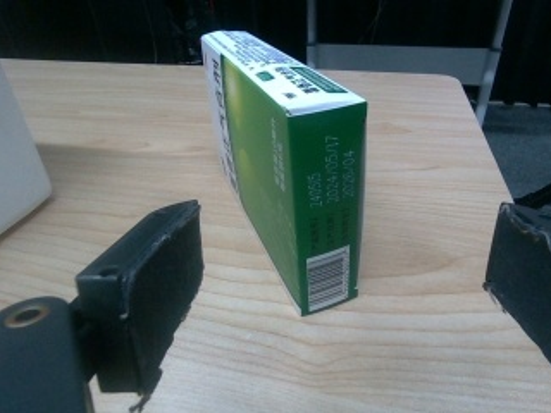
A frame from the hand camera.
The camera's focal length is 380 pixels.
Input: How far is pixel 460,246 from me, looking through this camera?
Output: 19.0 cm
Input: At which pixel can you see a wooden table, and how far away, in centimeters?
Output: 424,343, 14.6 cm
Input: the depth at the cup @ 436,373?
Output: not in view
Input: Checking: how far is pixel 169,195 from my camera right now?
Output: 25.2 cm
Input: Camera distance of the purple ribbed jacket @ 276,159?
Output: can't see any purple ribbed jacket
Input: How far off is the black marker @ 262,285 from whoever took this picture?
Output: not in this picture
